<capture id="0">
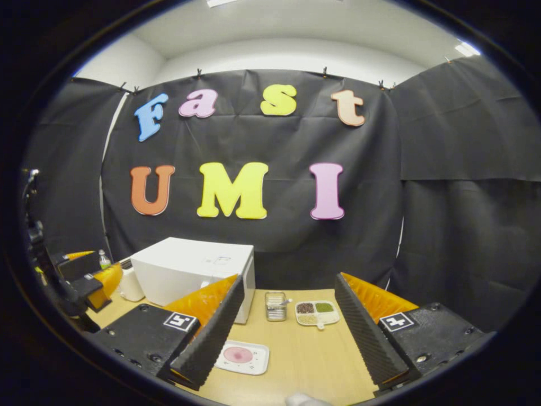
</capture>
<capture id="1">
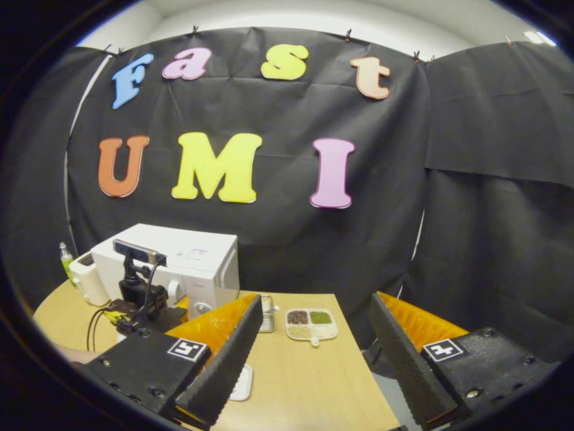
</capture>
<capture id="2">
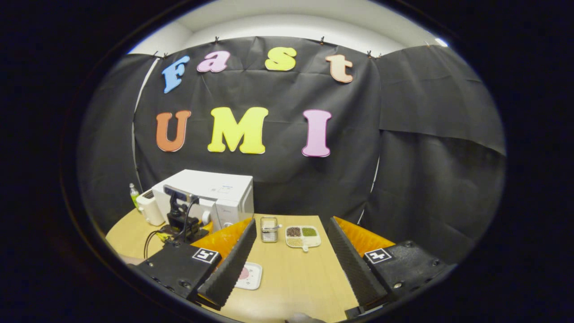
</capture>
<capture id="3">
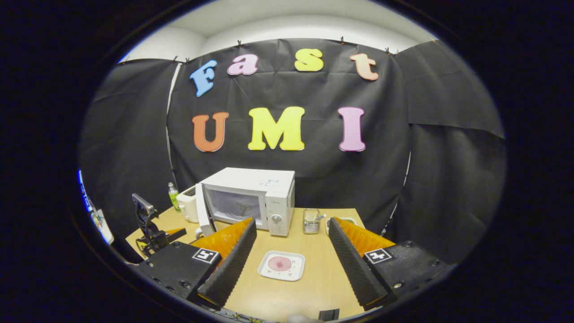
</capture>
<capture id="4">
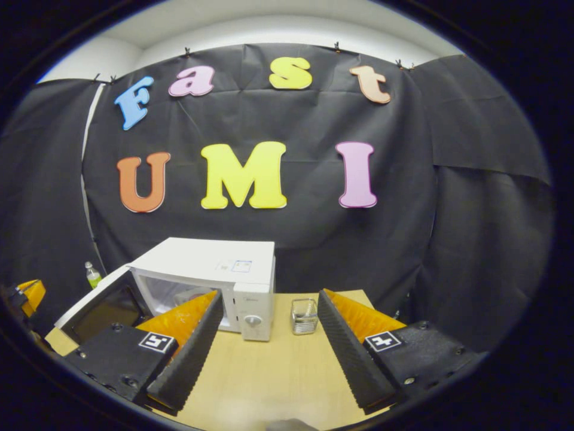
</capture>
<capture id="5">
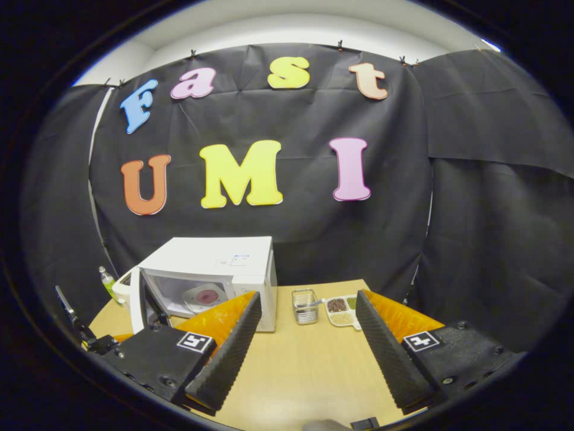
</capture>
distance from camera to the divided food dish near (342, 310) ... 563mm
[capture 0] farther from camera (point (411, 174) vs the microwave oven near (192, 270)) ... point (411, 174)
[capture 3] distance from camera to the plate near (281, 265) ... 401mm
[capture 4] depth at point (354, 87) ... 661mm
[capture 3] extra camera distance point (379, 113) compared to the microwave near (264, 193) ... 181mm
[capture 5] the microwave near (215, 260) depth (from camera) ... 524mm
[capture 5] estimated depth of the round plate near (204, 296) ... 582mm
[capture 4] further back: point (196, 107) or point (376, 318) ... point (196, 107)
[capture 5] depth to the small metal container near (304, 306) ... 574mm
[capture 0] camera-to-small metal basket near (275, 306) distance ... 554mm
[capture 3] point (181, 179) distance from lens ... 853mm
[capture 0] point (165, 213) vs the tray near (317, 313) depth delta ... 316mm
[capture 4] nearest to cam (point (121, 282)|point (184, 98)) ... point (121, 282)
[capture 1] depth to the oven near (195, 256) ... 531mm
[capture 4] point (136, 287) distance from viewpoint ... 394mm
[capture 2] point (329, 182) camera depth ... 866mm
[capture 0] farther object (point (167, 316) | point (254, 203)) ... point (254, 203)
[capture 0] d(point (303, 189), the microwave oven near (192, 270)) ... 627mm
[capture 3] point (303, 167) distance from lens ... 893mm
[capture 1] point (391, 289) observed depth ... 917mm
